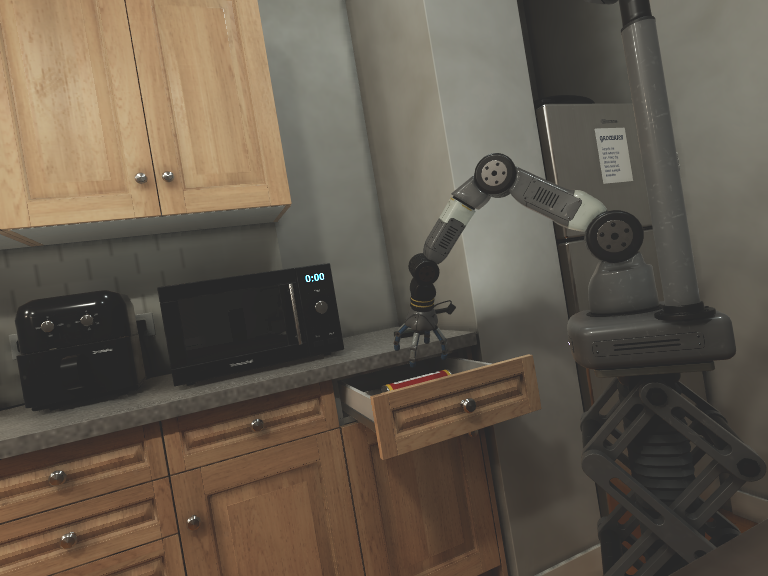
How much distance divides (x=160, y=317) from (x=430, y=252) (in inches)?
43.78

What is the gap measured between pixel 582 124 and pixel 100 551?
1.90 metres

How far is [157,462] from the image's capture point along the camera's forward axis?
1.12 meters

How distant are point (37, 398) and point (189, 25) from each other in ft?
3.88

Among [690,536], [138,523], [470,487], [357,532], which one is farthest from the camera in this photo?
[470,487]

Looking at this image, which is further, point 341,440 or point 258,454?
point 341,440

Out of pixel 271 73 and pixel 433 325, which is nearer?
pixel 433 325

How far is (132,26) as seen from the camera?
4.517 feet

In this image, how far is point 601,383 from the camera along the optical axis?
158.6 centimetres

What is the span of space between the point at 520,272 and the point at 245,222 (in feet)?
3.34

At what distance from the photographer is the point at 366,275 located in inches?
77.36

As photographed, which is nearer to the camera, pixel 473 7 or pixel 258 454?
pixel 258 454

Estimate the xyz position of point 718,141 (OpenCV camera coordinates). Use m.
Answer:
(1.190, -0.521, 1.622)

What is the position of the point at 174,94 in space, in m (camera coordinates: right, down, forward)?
(-0.651, -0.601, 1.416)

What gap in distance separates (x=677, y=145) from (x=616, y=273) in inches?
47.47

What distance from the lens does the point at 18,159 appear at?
1.25 meters

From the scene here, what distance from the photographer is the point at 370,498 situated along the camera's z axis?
131.7cm

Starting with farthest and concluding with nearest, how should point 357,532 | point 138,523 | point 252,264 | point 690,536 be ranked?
point 252,264 → point 357,532 → point 138,523 → point 690,536

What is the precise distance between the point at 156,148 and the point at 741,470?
1.62m

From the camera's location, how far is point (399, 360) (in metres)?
1.33

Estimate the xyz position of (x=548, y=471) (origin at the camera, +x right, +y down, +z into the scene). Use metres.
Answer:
(0.544, 0.606, 1.507)

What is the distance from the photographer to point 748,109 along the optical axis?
1.52m

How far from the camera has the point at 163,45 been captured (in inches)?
55.65
